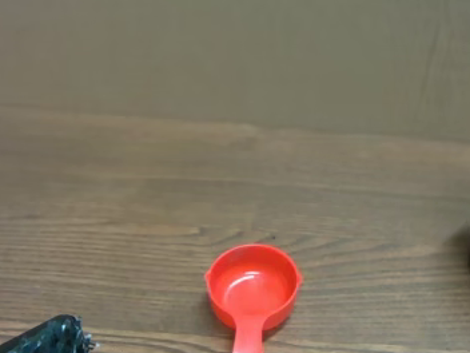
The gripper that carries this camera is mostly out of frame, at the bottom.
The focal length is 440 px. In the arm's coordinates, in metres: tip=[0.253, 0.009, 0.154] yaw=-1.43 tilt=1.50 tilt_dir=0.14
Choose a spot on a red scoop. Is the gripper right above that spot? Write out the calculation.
Red scoop: at (253, 277)
Spot straight below the gripper: below the image
Offset right in the image ~ -0.020 m
Offset up in the image ~ 0.185 m
Image right, in the arm's axes = (cos(yaw), sin(yaw)) = (cos(-1.43), sin(-1.43)) = (0.140, -0.990)
Image up, in the arm's axes = (-sin(yaw), cos(yaw)) = (0.990, 0.140)
Move = offset right * image right + offset up * image up = -0.020 * (0.140, -0.990) + 0.185 * (0.990, 0.140) = (0.180, 0.046) m
Target = tip + move = (0.253, 0.009) + (0.180, 0.046) = (0.433, 0.055) m
Distance to move = sqrt(0.180**2 + 0.046**2) = 0.186 m
Lined up (within 0.02 m)? 0.186 >= 0.02, so no
